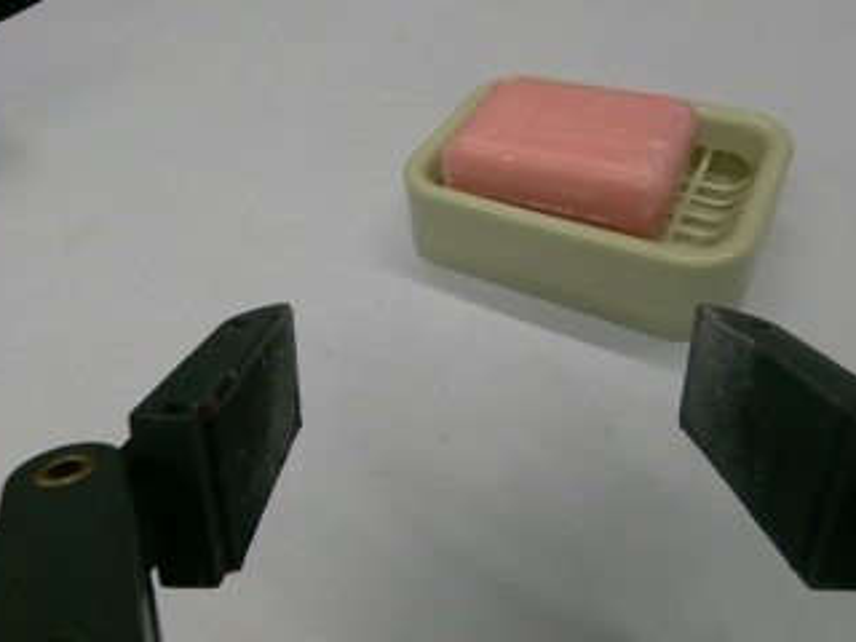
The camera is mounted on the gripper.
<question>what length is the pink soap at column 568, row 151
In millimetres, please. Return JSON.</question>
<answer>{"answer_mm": 74}</answer>
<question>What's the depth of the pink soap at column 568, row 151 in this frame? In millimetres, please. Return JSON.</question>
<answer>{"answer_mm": 185}</answer>
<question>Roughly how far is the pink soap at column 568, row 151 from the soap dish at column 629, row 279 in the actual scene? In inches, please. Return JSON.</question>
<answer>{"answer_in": 1.8}</answer>
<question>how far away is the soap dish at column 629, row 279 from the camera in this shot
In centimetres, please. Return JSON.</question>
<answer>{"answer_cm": 17.9}</answer>
